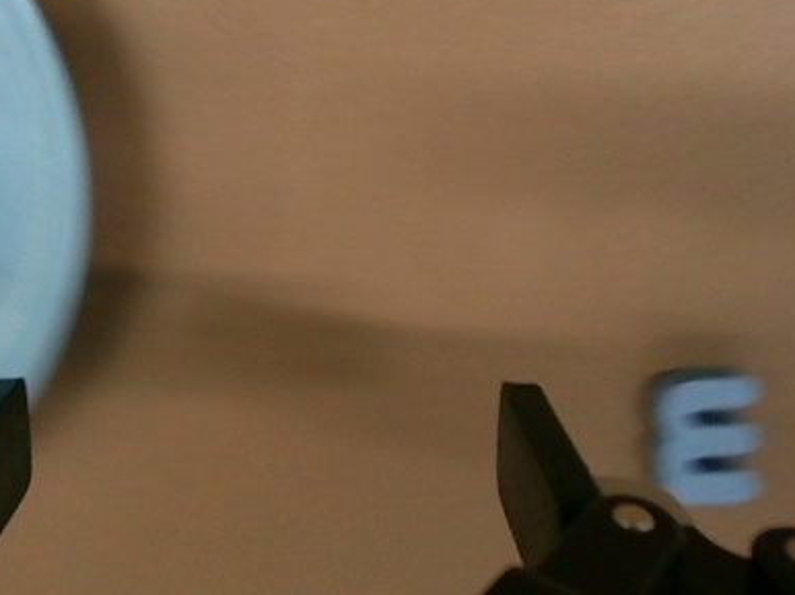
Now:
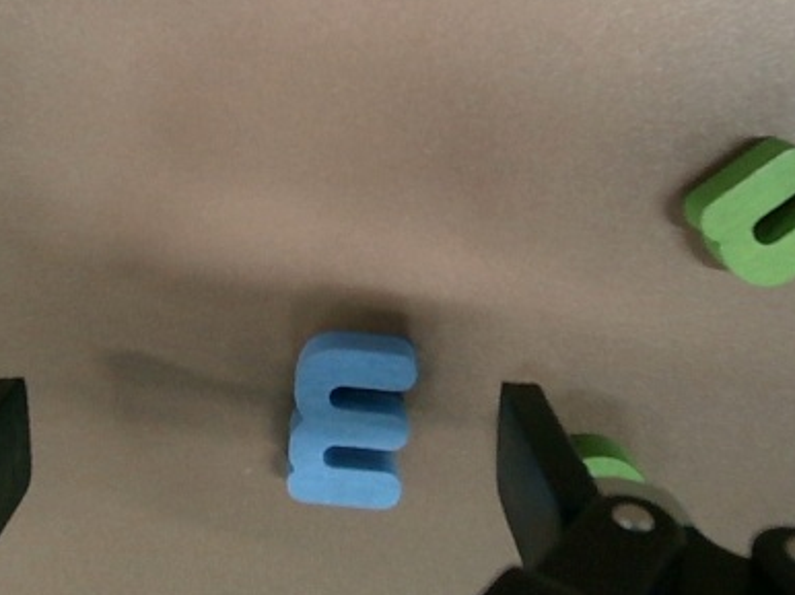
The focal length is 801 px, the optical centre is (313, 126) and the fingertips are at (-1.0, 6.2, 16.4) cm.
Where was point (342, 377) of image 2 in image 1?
[697, 403]
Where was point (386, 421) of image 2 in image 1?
[737, 432]
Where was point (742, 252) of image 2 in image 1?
out of view
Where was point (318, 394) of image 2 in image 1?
[678, 418]
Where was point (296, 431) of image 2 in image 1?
[663, 448]
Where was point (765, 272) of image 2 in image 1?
out of view
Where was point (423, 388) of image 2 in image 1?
[756, 404]
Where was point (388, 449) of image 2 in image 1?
[742, 454]
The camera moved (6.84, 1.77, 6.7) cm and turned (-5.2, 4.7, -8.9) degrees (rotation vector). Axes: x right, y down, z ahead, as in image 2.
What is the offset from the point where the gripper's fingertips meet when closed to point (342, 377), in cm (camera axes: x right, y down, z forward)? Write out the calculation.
In image 1: (697, 403)
Lens distortion: small
With the camera's turn undone = (697, 403) rotated by (5.2, -4.7, 8.9) degrees = (571, 364)
Disparity in x = 571 − 342 = 229 px
Pixels from centre = 571 − 313 = 258 px
Depth = (focal length × move right − pixels from centre × move ahead) ÷ disparity = (801 × 6.84 − 258 × 6.7) ÷ 229 = (5478.84 − 1728.6) ÷ 229 = 3750.24 ÷ 229 = 16.4 cm
Right of the camera = (x − centre x) × depth ÷ focal length = (342 − 313) × 16.4 ÷ 801 = 0.6 cm
Down from the camera = (y − centre y) × depth ÷ focal length = (377 − 126) × 16.4 ÷ 801 = 5.1 cm
From the fingertips = (right, down, depth) − fingertips = (0.6, 5.1, 16.4) − (-1.0, 6.2, 16.4) = (1.6, -1.1, 0.0) cm
Between the fingers? maybe
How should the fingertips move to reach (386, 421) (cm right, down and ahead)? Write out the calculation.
In image 1: (737, 432)
Lens distortion: small
With the camera's turn undone = (737, 432) rotated by (5.2, -4.7, 8.9) degrees = (602, 394)
Disparity in x = 602 − 386 = 216 px
Pixels from centre = 602 − 313 = 289 px
Depth = (focal length × move right − pixels from centre × move ahead) ÷ disparity = (801 × 6.84 − 289 × 6.7) ÷ 216 = (5478.84 − 1936.3) ÷ 216 = 3542.54 ÷ 216 = 16.4 cm
Right of the camera = (x − centre x) × depth ÷ focal length = (386 − 313) × 16.4 ÷ 801 = 1.5 cm
Down from the camera = (y − centre y) × depth ÷ focal length = (421 − 126) × 16.4 ÷ 801 = 6.0 cm
From the fingertips = (right, down, depth) − fingertips = (1.5, 6.0, 16.4) − (-1.0, 6.2, 16.4) = (2.5, -0.2, 0.0) cm
Between the fingers? maybe
